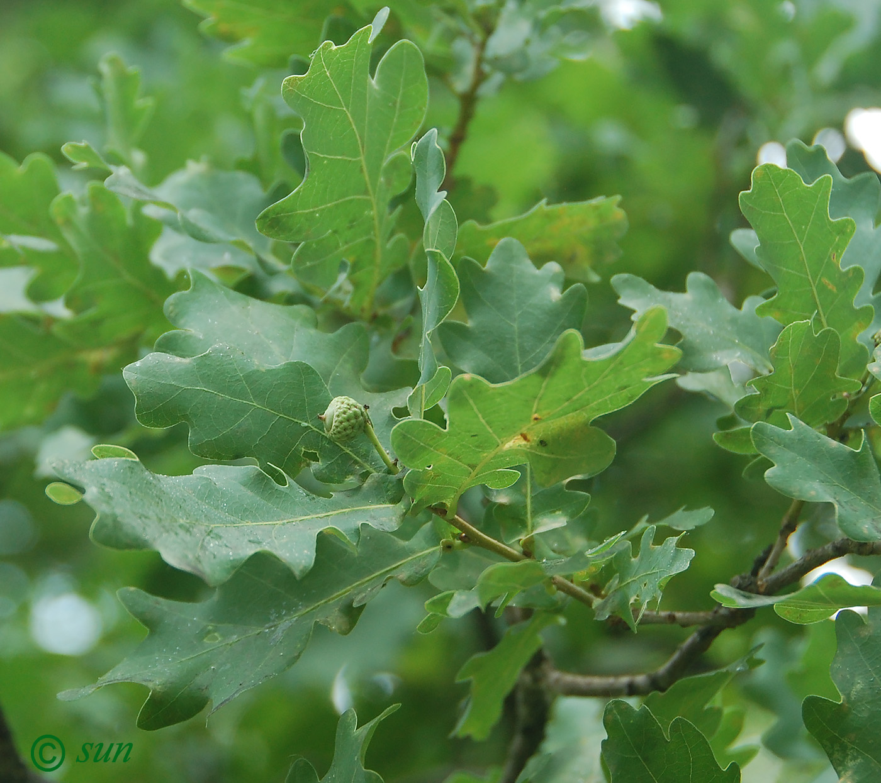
**Question:** What's the biggest dimension of the acorn cup? I need it in centimeters.
**Answer:** 2.3

**Question:** What width must the gripper clear to close on the acorn cup? I need it in centimeters.
**Answer:** 1.2

